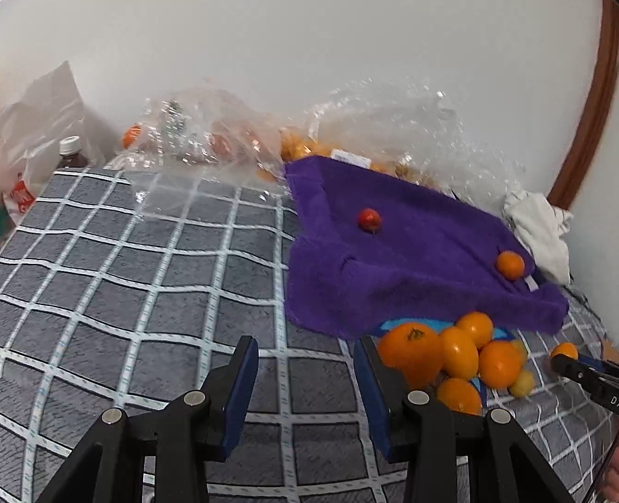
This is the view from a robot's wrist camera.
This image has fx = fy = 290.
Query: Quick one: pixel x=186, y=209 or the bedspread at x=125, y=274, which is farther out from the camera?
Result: Pixel x=186, y=209.
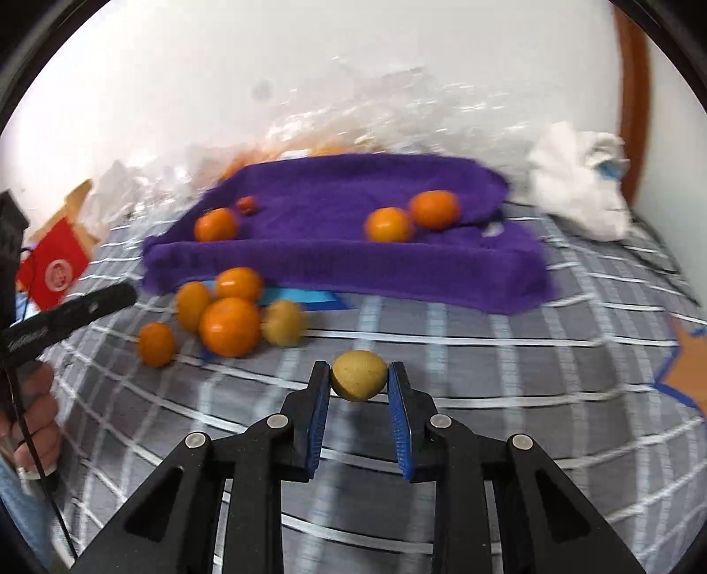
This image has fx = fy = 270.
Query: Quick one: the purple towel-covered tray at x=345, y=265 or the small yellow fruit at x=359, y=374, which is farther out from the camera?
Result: The purple towel-covered tray.
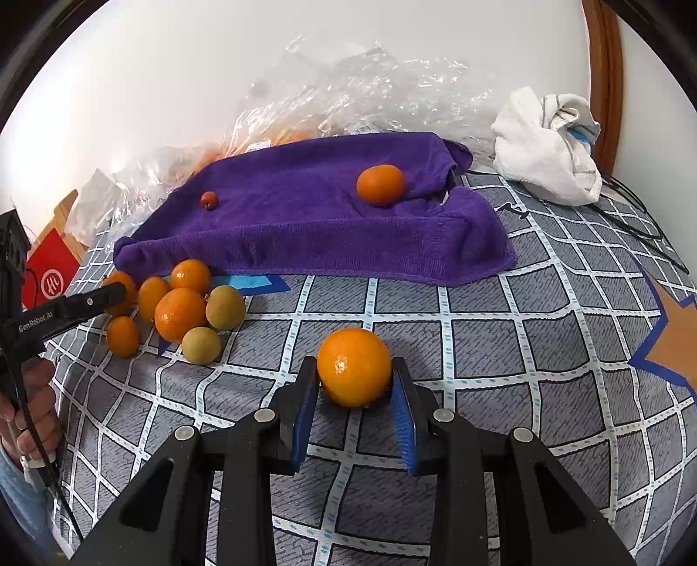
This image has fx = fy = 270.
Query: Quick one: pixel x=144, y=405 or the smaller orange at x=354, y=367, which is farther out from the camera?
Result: Pixel x=144, y=405.
